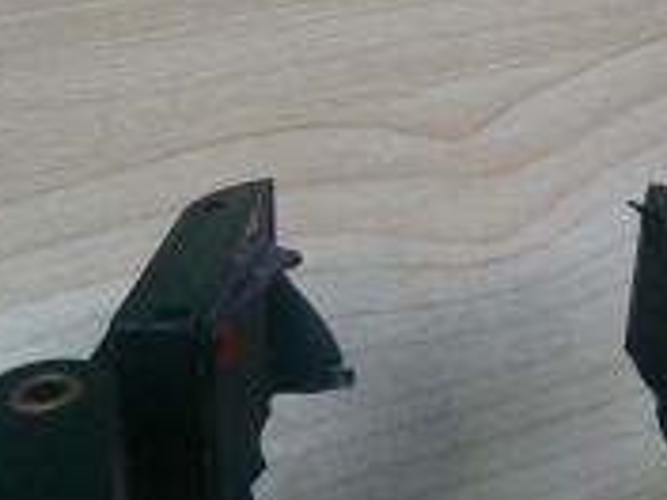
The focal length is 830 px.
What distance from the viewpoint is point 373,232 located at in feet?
0.51

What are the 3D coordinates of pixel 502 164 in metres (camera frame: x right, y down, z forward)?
(0.034, -0.017, 0.162)

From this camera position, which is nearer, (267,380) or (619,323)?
(267,380)

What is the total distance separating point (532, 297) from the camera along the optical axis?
14.6 cm

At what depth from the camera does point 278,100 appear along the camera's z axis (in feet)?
0.56

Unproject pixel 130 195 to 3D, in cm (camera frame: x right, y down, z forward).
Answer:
(-3.9, -1.1, 16.1)

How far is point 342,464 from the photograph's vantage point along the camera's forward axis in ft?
0.43

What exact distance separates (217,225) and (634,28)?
0.13 m

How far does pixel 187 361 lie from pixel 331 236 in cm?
8.3

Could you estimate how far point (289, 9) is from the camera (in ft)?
0.61

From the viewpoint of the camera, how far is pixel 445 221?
0.509ft

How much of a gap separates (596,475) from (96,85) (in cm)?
12.5

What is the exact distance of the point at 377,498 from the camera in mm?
129

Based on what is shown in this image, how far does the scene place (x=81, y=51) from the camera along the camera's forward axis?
0.596 ft

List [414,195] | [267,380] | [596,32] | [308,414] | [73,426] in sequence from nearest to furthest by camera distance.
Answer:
[73,426]
[267,380]
[308,414]
[414,195]
[596,32]

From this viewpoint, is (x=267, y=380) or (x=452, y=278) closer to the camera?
(x=267, y=380)

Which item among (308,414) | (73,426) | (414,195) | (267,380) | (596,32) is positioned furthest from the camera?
(596,32)

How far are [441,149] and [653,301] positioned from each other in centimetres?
7.5

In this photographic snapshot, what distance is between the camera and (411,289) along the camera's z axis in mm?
148

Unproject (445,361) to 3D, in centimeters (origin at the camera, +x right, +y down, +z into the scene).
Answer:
(1.9, 1.9, 14.0)

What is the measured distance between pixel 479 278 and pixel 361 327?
24 mm

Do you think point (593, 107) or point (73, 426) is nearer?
point (73, 426)

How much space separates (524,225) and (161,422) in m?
0.10
